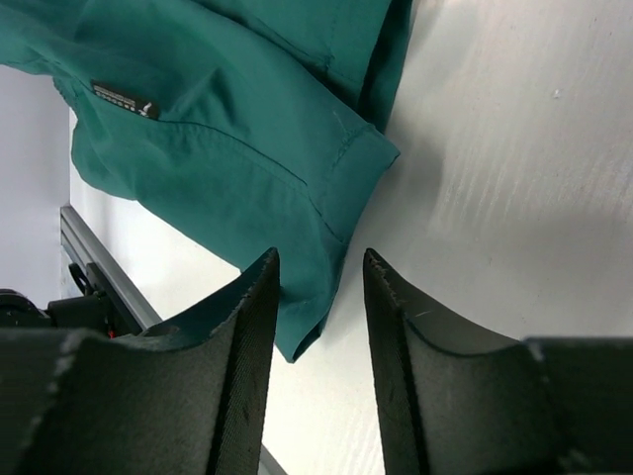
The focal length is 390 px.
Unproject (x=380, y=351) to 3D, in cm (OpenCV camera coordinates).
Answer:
(1.7, 3.2, 11.1)

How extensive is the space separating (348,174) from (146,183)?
0.17 m

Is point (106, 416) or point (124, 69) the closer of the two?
point (106, 416)

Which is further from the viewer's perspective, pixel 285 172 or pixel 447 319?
pixel 285 172

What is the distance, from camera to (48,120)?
62.1 cm

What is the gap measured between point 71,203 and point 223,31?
1.806 feet

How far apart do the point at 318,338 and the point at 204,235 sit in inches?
3.96

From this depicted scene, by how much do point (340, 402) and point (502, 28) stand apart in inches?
7.10

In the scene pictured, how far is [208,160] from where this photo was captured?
238 millimetres

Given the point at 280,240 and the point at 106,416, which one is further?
the point at 280,240

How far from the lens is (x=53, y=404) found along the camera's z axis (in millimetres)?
33

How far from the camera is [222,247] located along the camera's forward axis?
241 millimetres

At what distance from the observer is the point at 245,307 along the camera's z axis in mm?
91

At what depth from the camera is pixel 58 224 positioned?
0.68 metres

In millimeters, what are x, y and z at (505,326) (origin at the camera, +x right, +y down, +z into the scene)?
(66, 30, 136)

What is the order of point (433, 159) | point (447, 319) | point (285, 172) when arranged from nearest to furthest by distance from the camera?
1. point (447, 319)
2. point (433, 159)
3. point (285, 172)

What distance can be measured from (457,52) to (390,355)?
4.45 inches

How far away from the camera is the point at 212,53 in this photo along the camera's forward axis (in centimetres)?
22.7

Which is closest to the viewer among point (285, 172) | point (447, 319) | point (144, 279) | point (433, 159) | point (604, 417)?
point (604, 417)

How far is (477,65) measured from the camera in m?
0.14

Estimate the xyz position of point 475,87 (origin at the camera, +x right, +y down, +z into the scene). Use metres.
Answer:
(0.055, -0.055, 0.138)

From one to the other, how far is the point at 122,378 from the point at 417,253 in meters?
0.13

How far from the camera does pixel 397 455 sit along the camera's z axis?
3.58 inches
